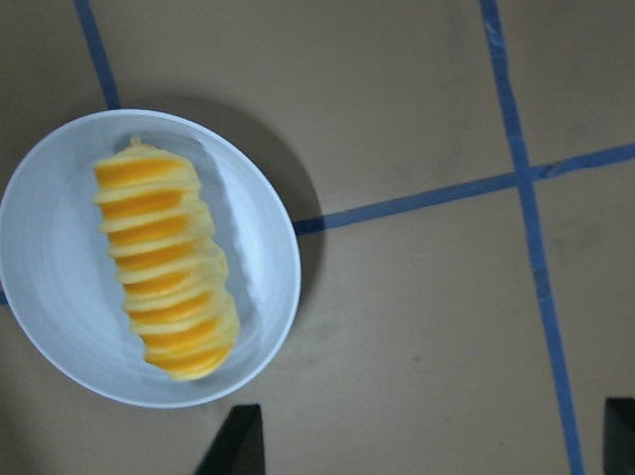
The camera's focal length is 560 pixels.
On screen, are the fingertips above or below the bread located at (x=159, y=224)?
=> In the photo, the fingertips are below the bread located at (x=159, y=224).
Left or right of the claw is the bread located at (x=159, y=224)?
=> Hmm, left.
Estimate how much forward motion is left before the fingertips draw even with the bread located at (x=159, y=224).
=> Around 18 cm to go.
